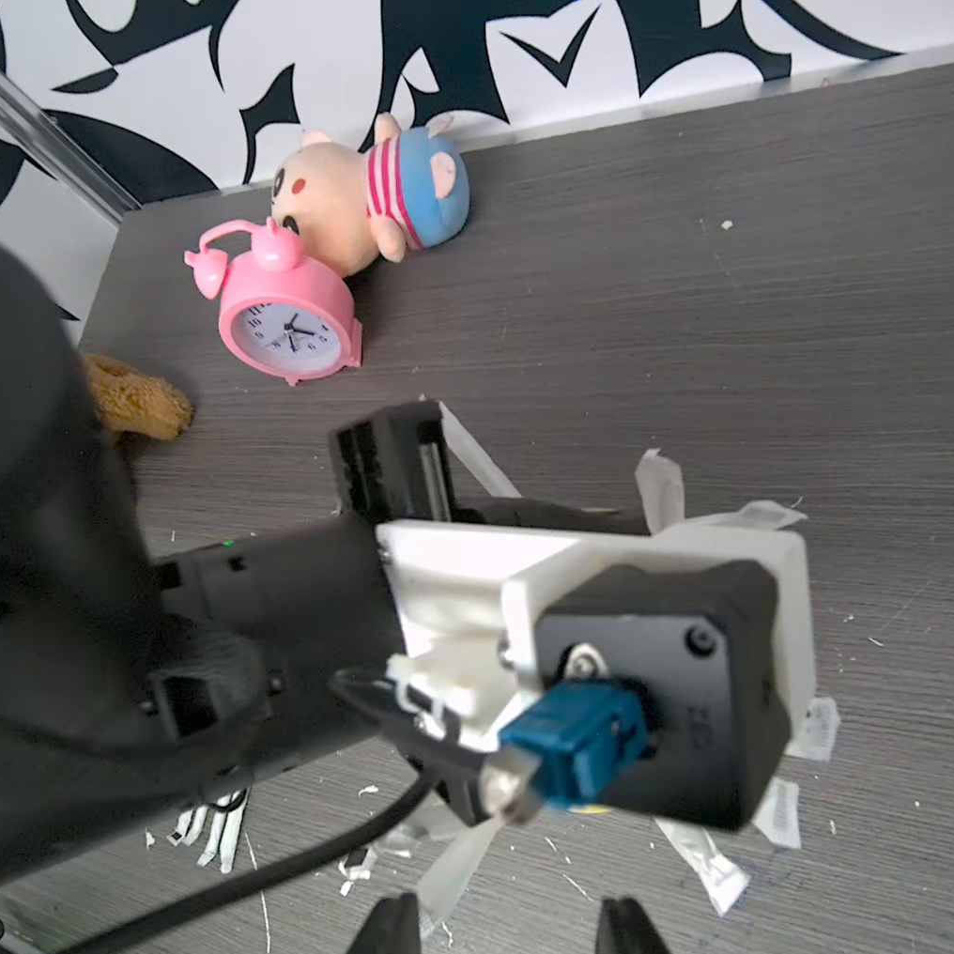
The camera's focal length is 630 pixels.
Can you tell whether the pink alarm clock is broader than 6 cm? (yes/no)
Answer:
Yes
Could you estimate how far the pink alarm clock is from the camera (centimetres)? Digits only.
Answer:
50.6
